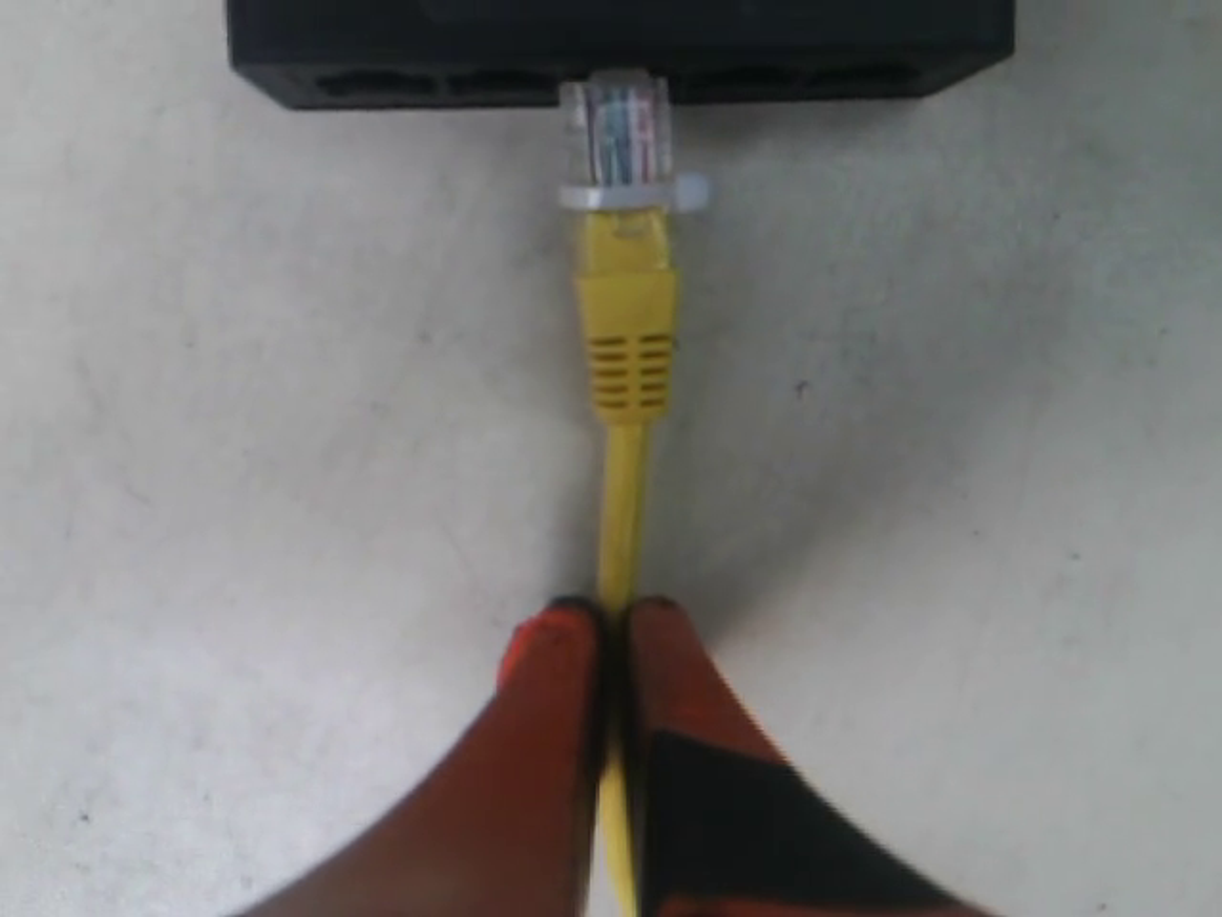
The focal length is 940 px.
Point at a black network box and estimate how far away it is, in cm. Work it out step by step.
Pixel: (312, 52)
Endpoints: (231, 54), (1009, 54)
Size in pixels = 1009 - 231 = 778 px
Real size: about 7.9 cm
Depth = focal length * real size / size in pixels = 940 * 7.9 / 778 = 9.5 cm
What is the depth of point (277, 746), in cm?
12.7
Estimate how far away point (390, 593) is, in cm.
12.6
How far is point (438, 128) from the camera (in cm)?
11.9
